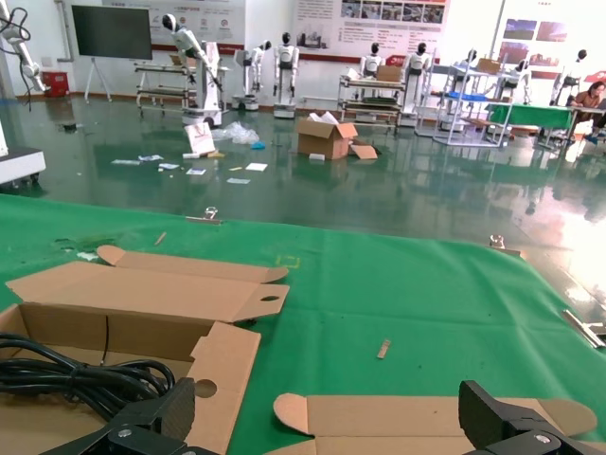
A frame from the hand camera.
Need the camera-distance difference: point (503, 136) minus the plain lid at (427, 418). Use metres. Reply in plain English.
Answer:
Close to 4.63 m.
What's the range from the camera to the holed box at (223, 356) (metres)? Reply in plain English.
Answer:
The camera is 0.34 m from the holed box at (223, 356).
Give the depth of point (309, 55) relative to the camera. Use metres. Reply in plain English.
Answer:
It's 5.65 m away.
